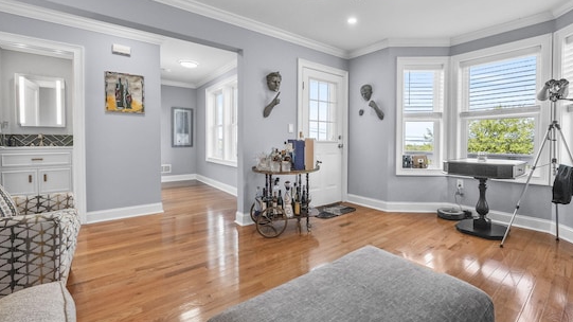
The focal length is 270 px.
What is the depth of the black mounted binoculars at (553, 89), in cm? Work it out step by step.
Edges: (538, 91), (568, 91)
Real size ~ 28.6 cm
Apparent size = 568 - 538 = 30 px
Distance = focal length * real size / apparent size = 270 * 28.6 / 30 = 257.4 cm
